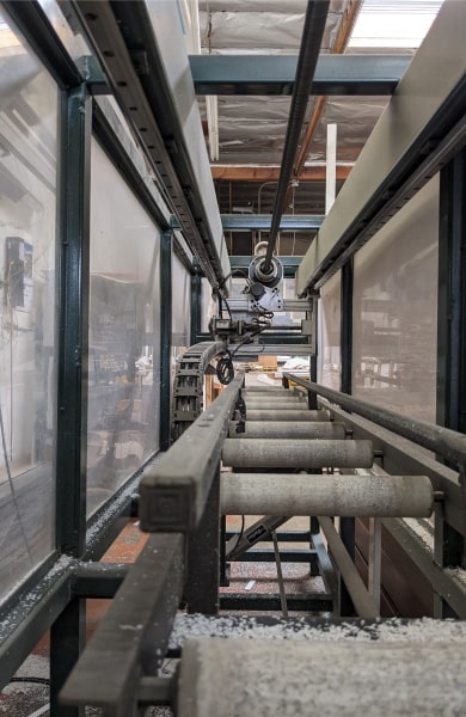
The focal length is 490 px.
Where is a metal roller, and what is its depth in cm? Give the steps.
Pixel: (325, 495)
Edges: (220, 492), (433, 497)
Size in pixels = √((433 - 220)² + (497 - 492)²) = 213 px
True size ≈ 42.9 cm
Distance = focal length × true size / size in pixels = 490 × 42.9 / 213 = 98.7 cm
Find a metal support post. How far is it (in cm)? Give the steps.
Pixel: (74, 325)
Edges: (71, 551), (81, 85)
Size in pixels = √((81 - 71)² + (551 - 85)²) = 466 px
True size ≈ 122.9 cm
Distance = focal length × true size / size in pixels = 490 × 122.9 / 466 = 129.2 cm
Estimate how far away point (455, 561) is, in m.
1.198
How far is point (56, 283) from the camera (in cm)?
127.6
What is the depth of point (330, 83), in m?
1.367
